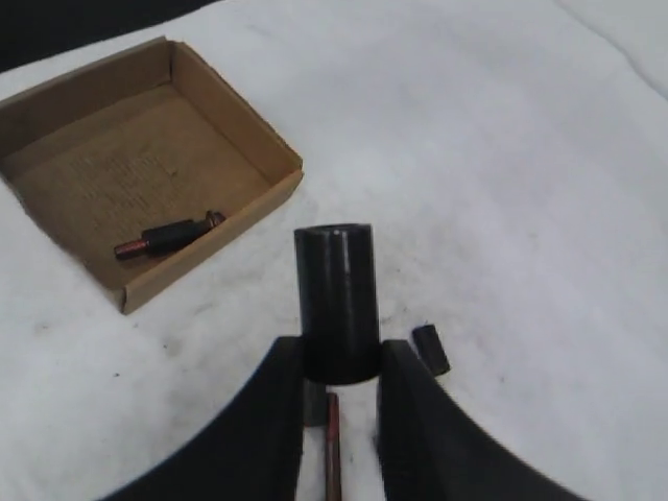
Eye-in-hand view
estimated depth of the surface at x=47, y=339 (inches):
12
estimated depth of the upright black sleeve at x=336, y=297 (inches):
4
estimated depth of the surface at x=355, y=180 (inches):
17
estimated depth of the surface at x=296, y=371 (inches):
4
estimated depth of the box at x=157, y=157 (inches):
15
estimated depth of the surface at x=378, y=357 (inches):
5
